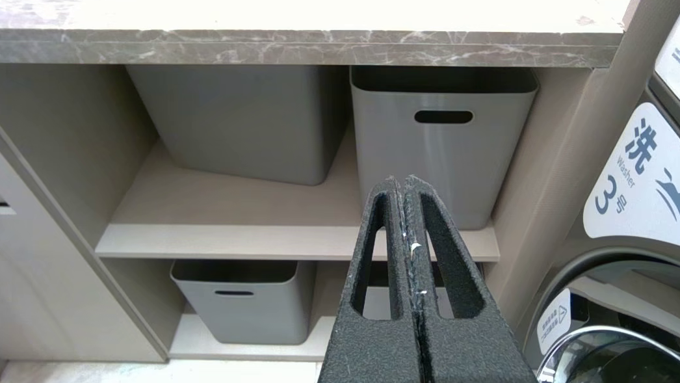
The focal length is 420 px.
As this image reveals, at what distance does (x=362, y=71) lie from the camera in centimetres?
62.4

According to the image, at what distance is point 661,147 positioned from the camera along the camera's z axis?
1.050 ft

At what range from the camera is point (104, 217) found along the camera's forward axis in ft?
2.615

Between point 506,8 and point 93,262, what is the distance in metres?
0.769

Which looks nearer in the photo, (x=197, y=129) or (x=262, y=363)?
(x=197, y=129)

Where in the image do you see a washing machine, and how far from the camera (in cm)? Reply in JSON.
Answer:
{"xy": [670, 216], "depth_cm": 31.0}

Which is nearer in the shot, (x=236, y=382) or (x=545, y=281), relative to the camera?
(x=545, y=281)

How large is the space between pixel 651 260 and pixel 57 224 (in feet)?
2.618

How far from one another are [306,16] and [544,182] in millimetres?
361

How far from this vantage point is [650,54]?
0.393m

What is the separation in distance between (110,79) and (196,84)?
0.217m

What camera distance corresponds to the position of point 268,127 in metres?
0.768

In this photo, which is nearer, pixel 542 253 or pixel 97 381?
pixel 542 253

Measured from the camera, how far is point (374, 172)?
0.668 metres

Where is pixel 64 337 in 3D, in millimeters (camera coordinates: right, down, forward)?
(-622, 331, 976)

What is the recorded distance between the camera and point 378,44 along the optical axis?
413 millimetres

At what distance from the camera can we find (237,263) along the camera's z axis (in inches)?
40.01

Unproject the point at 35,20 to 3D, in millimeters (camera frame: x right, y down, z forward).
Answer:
(-299, -168, 436)
